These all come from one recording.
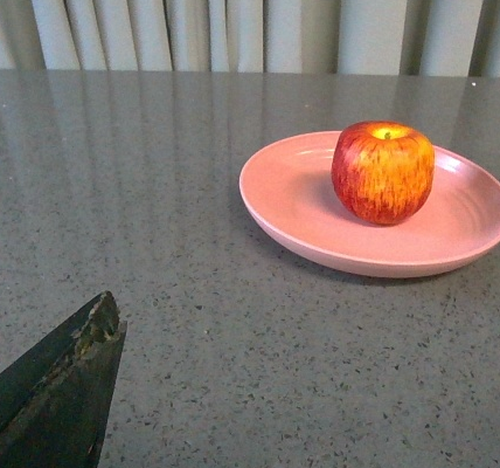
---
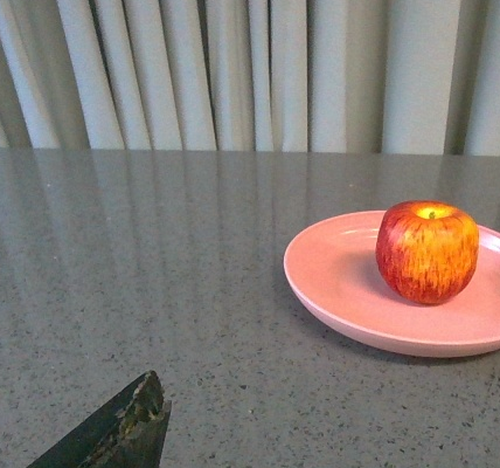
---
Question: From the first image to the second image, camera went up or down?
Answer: up

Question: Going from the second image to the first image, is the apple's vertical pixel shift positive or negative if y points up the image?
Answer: positive

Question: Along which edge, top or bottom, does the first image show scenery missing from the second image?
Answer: bottom

